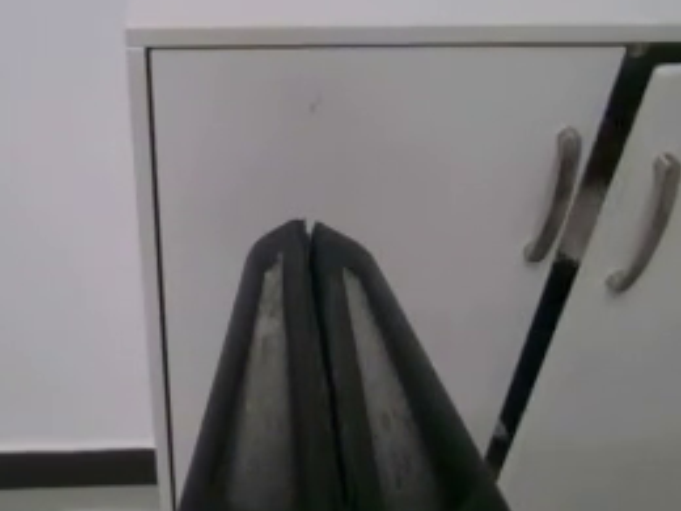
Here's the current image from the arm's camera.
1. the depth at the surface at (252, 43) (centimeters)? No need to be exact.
Roughly 36 centimeters from the viewpoint.
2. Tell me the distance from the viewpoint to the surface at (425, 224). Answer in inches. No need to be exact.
The camera is 18 inches from the surface at (425, 224).
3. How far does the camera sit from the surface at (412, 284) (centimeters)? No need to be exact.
I'd say 48 centimeters.
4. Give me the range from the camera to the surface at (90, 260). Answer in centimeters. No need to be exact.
About 74 centimeters.
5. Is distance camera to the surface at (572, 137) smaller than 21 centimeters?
no
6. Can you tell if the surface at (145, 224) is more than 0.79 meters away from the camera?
no
